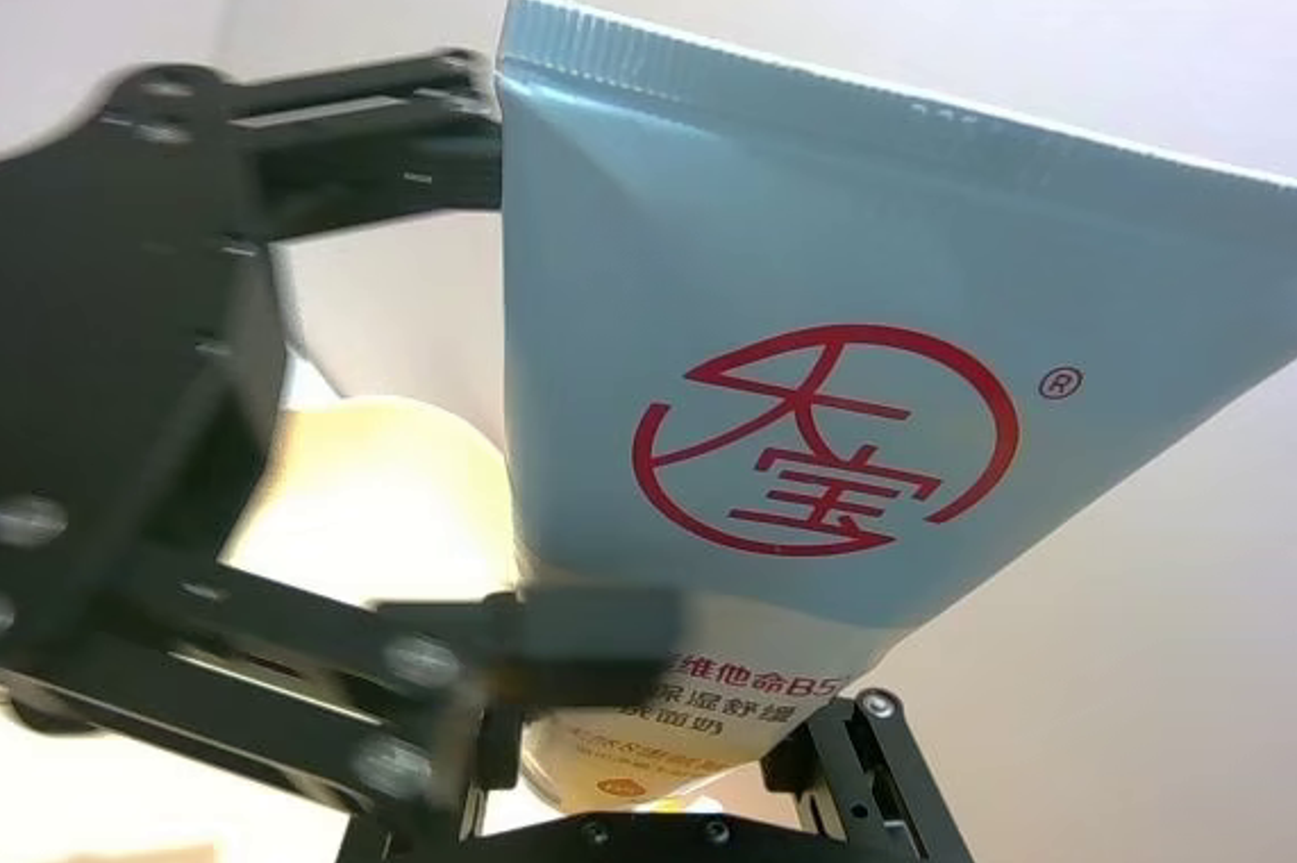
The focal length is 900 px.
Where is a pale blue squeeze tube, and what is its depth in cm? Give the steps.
Pixel: (846, 330)
Opposite edges: (507, 402), (1254, 381)
Size in the image = √((1254 - 507)² + (402 - 381)²) = 747 px
Physical size ≈ 7.0 cm
Distance from the camera = focal length × physical size / size in the image = 900 × 7.0 / 747 = 8.4 cm
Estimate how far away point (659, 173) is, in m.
0.070
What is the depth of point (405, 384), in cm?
56.0
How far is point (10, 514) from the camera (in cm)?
8.5
